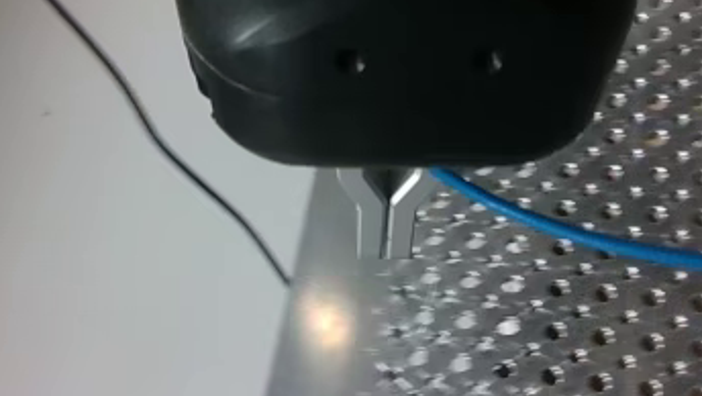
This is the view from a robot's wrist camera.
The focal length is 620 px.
Input: the spot at 119,362 or the spot at 613,88 nearer to camera
Answer in a sentence.
Output: For the spot at 119,362 versus the spot at 613,88, closer to the camera is the spot at 613,88.
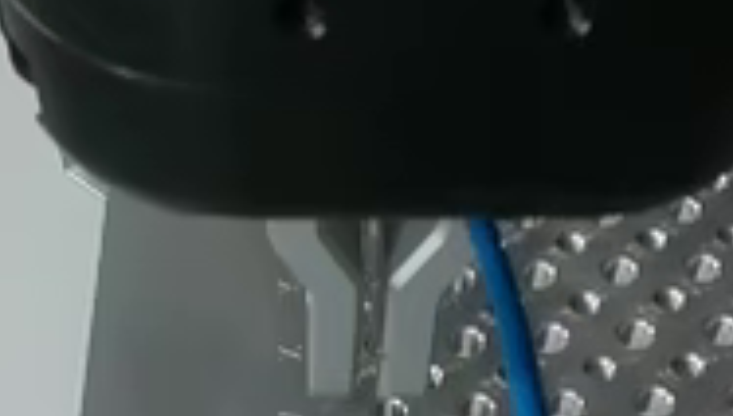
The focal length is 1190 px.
Input: the spot at 1,241 or the spot at 695,319 nearer to camera
Answer in a sentence.
Output: For the spot at 1,241 versus the spot at 695,319, closer to the camera is the spot at 695,319.
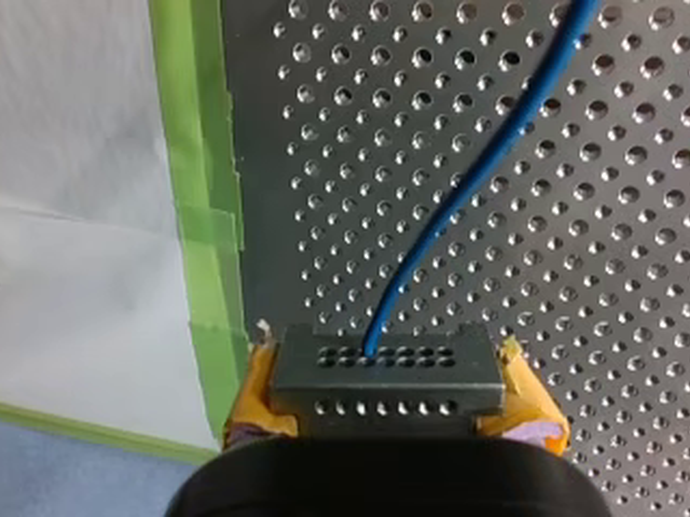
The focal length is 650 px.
Input: the spot at 665,201 or the spot at 376,294 nearer to camera
Answer in a sentence.
Output: For the spot at 665,201 versus the spot at 376,294, closer to the camera is the spot at 665,201.
